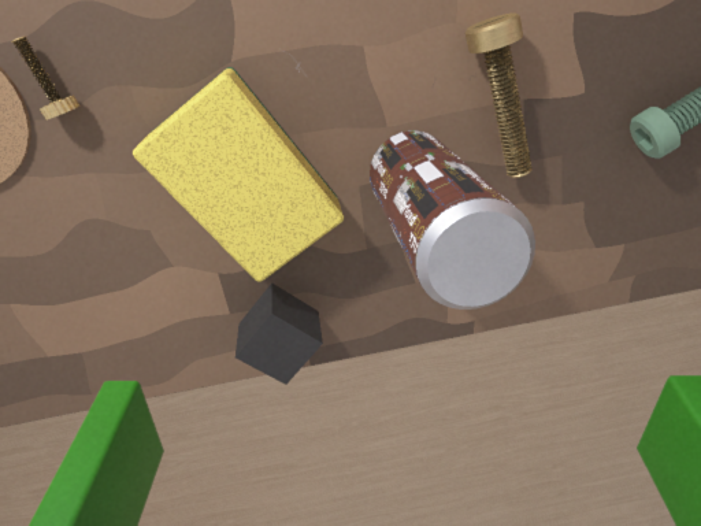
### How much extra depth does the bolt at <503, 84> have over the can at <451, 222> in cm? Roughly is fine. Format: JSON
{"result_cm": 9}

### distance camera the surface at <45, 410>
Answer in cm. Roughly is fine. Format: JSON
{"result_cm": 39}

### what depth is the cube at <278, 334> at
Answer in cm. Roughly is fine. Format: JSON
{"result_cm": 34}

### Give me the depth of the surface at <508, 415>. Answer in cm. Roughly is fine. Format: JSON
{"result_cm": 144}

